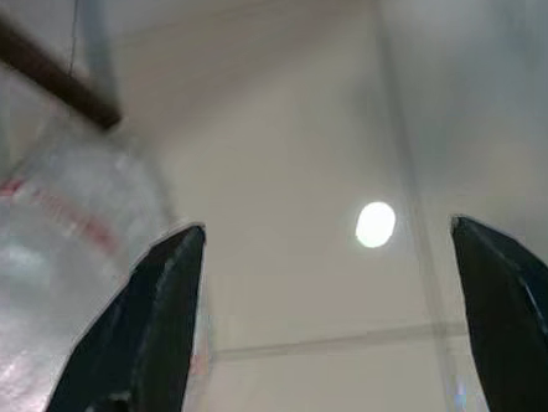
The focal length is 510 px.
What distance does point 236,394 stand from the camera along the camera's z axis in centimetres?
67.6

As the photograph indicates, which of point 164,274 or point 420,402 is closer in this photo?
point 164,274

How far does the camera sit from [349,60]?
0.769 metres

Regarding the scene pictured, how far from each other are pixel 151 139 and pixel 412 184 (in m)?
0.412

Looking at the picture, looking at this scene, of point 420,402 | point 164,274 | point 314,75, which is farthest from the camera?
point 314,75

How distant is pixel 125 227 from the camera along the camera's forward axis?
646 millimetres

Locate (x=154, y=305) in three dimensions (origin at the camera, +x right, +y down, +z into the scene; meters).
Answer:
(-0.019, 0.016, 0.083)

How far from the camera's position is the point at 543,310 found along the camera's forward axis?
0.253ft

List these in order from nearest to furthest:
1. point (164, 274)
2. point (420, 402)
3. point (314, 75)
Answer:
point (164, 274)
point (420, 402)
point (314, 75)

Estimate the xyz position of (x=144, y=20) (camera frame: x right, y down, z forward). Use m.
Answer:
(-0.225, -0.322, 0.867)

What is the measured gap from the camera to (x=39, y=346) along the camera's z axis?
19.11 inches

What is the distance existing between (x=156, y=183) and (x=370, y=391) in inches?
15.56

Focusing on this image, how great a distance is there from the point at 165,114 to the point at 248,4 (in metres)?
0.231

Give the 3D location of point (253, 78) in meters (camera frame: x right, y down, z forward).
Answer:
(-0.032, -0.203, 0.799)

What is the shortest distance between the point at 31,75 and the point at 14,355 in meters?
0.357

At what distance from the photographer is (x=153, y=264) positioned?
0.303 ft

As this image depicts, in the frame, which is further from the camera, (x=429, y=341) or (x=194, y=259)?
(x=429, y=341)

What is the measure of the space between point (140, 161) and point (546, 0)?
64.9 cm

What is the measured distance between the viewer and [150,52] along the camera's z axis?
85.0 cm

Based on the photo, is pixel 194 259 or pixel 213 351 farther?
pixel 213 351

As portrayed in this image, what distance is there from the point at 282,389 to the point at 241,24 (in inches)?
22.12

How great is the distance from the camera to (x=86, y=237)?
58.3 centimetres

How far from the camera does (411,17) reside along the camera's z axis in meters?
0.761
